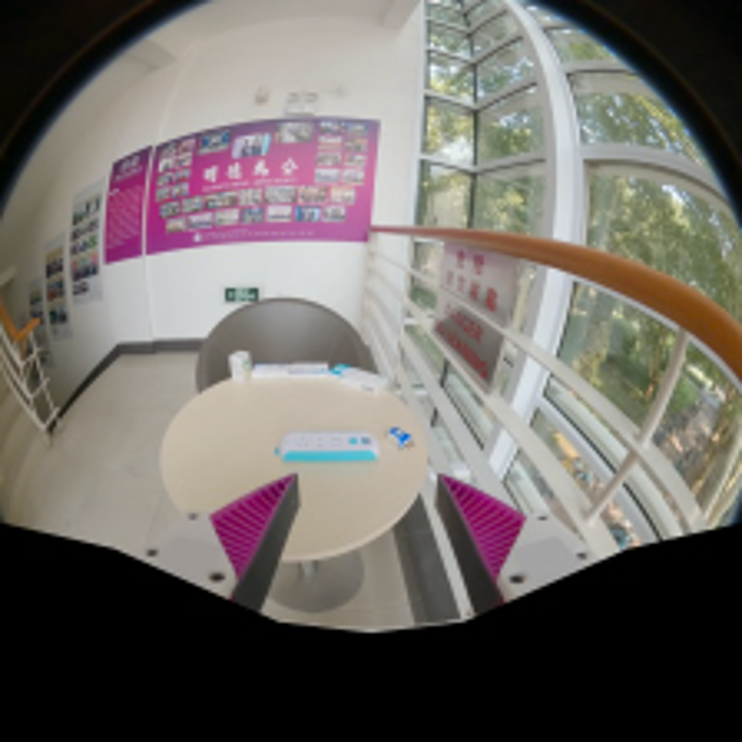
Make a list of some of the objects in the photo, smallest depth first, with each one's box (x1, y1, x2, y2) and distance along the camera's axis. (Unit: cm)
white power strip: [278, 431, 378, 460]; 52.6 cm
small blue packet: [388, 427, 414, 450]; 58.8 cm
purple wall poster: [434, 245, 517, 391]; 62.5 cm
white cup: [229, 351, 252, 381]; 73.7 cm
grey chair: [195, 298, 378, 391]; 136.4 cm
purple wall poster: [146, 116, 378, 255]; 192.8 cm

